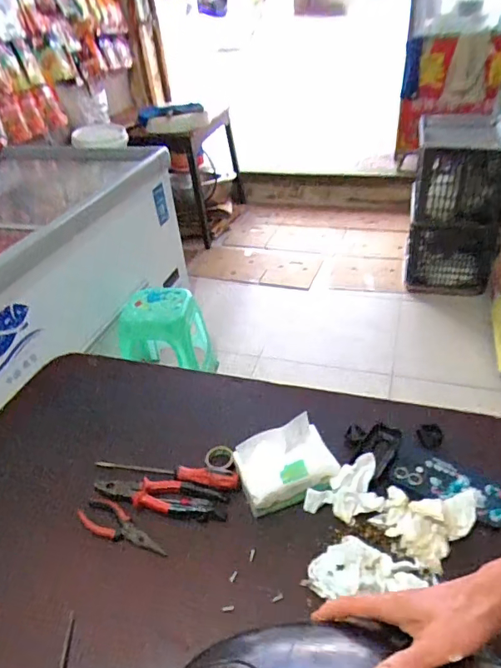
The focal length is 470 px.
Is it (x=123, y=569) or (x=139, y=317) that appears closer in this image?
(x=123, y=569)

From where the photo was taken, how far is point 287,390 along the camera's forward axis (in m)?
0.908

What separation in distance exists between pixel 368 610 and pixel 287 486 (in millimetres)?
240

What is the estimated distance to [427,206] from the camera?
233.2cm

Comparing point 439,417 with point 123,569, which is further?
point 439,417

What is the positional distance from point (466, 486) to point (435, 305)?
6.510 ft

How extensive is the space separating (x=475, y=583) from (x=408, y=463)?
1.043 feet

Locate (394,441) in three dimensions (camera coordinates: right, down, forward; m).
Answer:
(0.238, 0.176, 0.772)

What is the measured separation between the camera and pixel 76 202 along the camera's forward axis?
2.618 metres

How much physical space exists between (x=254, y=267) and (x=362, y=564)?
7.264 ft

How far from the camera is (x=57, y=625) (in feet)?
2.030

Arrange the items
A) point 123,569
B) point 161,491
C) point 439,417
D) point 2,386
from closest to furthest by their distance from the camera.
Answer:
point 123,569 → point 161,491 → point 439,417 → point 2,386

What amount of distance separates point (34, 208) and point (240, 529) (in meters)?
2.104

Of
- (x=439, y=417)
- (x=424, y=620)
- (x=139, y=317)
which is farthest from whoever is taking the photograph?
(x=139, y=317)

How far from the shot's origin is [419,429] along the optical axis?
0.783m

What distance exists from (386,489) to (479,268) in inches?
83.16

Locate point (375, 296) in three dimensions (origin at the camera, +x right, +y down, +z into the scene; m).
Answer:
(0.674, -0.199, 2.521)

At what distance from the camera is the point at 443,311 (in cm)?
253.2

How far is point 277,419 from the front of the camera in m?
0.908

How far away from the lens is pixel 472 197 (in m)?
2.361

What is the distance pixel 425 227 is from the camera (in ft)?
7.711

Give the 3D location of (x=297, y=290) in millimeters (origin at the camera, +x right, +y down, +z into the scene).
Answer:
(253, -235, 2518)

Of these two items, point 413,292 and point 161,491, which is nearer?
point 161,491
